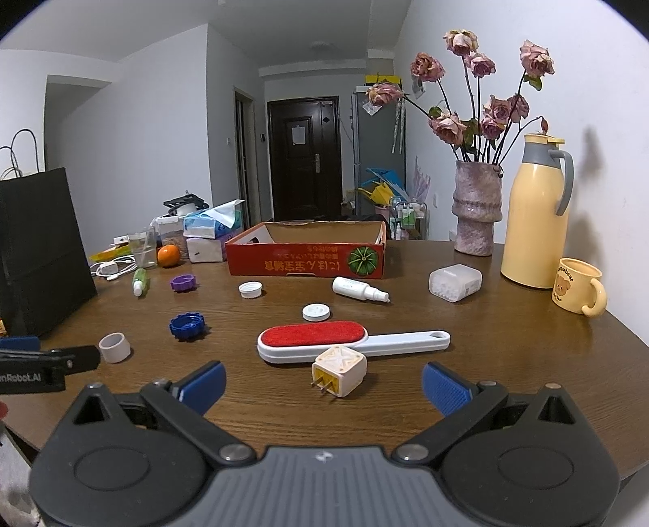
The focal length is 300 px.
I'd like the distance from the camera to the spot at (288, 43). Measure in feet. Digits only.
9.7
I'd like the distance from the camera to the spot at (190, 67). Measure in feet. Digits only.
7.2
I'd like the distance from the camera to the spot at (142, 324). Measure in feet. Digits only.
1.5
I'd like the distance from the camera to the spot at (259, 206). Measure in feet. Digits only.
13.9
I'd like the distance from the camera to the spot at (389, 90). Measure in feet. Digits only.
1.7
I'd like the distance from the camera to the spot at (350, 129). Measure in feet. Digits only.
14.3
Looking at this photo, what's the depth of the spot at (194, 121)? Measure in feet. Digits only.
8.1
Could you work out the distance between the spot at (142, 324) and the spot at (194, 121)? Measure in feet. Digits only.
9.4
